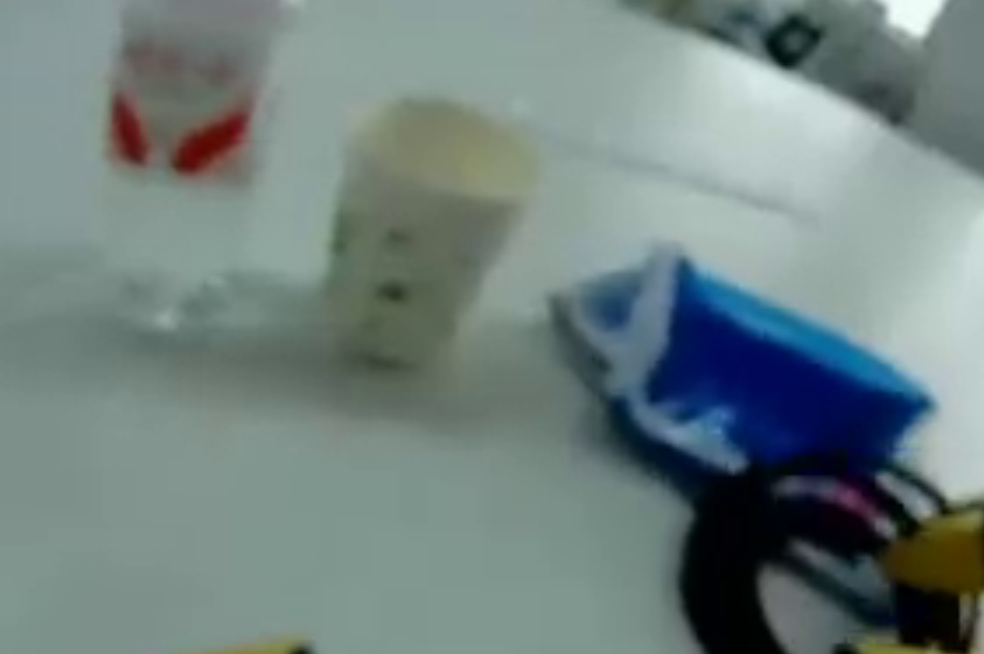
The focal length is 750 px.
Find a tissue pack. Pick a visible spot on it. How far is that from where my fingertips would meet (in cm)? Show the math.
Where the fingertips would meet: pixel (553, 634), depth ≈ 12.4 cm
Tissue pack: pixel (733, 365), depth ≈ 28.8 cm
Ahead = object depth - fingertip depth = 28.8 - 12.4 = 16.4 cm
Right of the fingertips ≈ 6.7 cm
Down from the fingertips ≈ -4.3 cm
Distance = sqrt(ahead^2 + right^2 + down^2) = sqrt(16.4^2 + 6.7^2 + (-4.3)^2) = 18.2 cm
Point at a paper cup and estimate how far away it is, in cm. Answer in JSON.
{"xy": [414, 222], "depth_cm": 21.9}
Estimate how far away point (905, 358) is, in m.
0.465
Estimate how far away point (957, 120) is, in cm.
147.3
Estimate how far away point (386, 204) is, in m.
0.217
